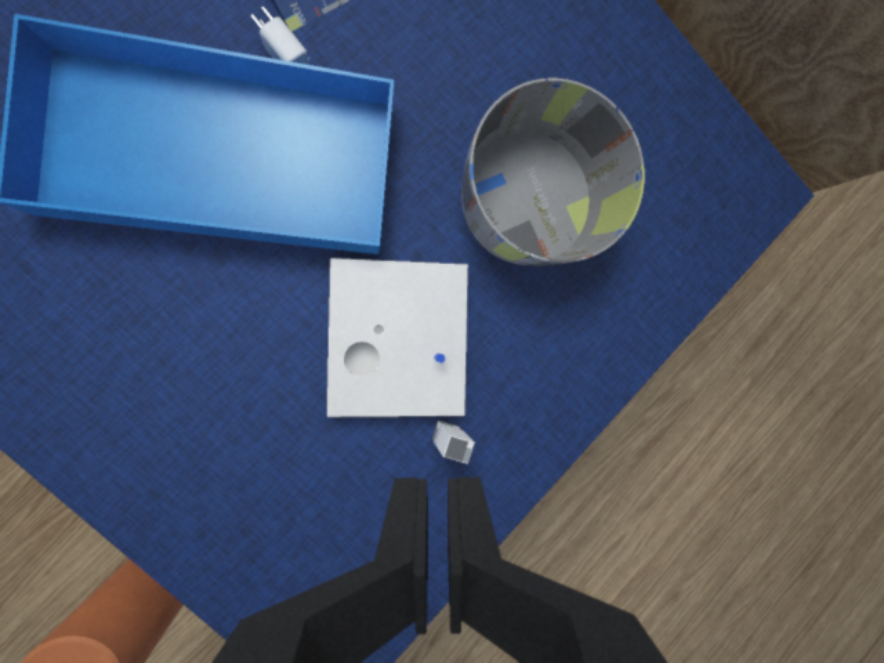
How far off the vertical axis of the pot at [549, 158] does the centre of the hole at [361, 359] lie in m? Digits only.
0.246
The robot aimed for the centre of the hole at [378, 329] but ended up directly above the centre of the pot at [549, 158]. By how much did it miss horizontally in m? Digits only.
0.214
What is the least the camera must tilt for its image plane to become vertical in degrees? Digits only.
81
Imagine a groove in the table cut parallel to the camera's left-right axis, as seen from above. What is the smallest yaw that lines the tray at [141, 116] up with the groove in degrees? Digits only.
5
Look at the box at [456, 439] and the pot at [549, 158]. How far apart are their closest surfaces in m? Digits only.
0.174
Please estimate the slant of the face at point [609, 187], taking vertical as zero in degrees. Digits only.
7
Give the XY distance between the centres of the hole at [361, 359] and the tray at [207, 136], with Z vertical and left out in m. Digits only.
0.239
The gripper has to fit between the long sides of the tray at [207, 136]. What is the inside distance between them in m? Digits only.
0.150
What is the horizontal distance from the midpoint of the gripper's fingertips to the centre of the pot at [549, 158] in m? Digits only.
0.242
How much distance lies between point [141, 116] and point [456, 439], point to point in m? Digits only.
0.423
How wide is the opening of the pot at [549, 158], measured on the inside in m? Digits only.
0.161
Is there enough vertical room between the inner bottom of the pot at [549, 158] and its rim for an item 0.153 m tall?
No
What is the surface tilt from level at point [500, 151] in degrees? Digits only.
0
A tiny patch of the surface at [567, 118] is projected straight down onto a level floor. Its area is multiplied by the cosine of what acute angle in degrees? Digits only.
83
